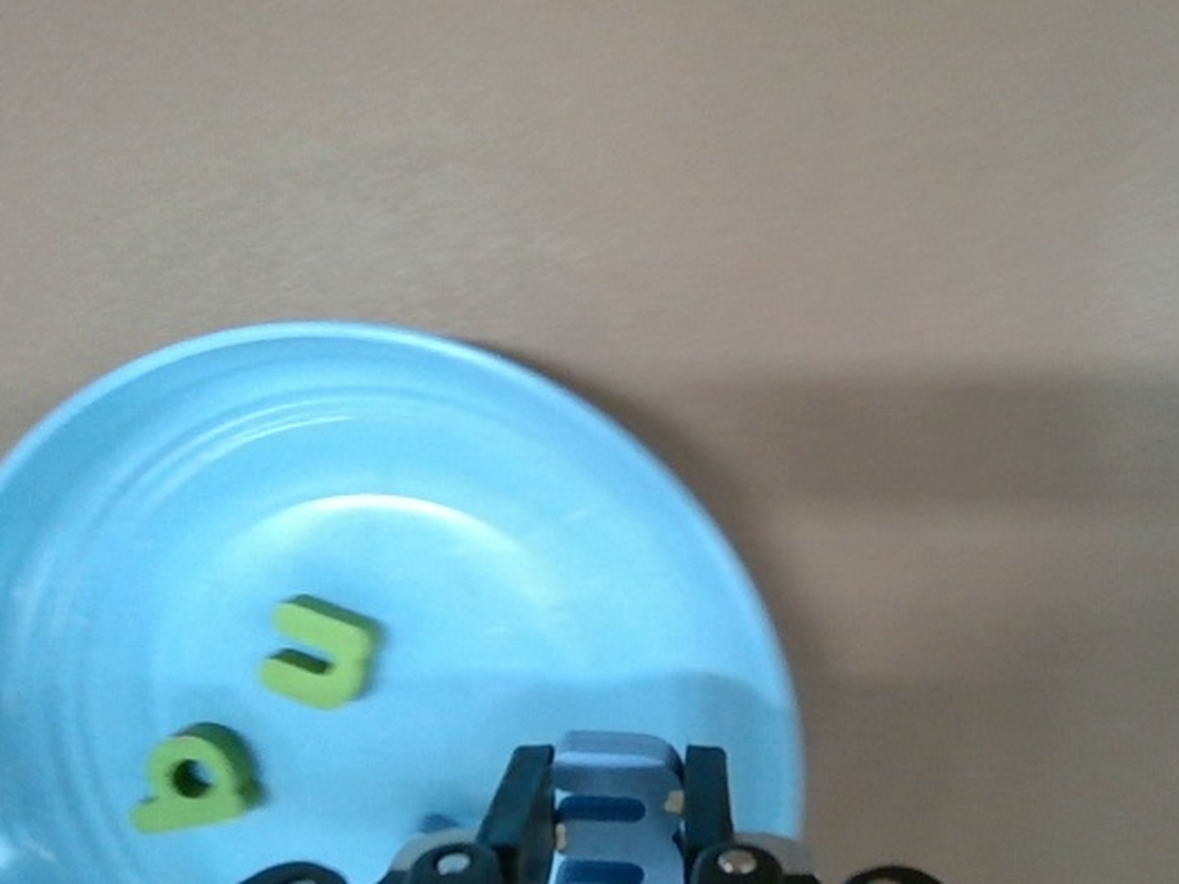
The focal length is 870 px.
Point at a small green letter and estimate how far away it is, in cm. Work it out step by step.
Location: (322, 681)
Opposite edges: (305, 701), (332, 605)
Span in the image = √((332 − 305)² + (701 − 605)²) = 100 px
Physical span ≈ 2.4 cm
Distance = focal length × physical span ÷ span in the image = 870 × 2.4 ÷ 100 = 20.9 cm
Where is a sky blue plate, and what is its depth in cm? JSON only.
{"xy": [398, 476], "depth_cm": 20.1}
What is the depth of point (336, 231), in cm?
19.8
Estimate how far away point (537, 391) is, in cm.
17.4
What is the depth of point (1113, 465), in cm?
19.5
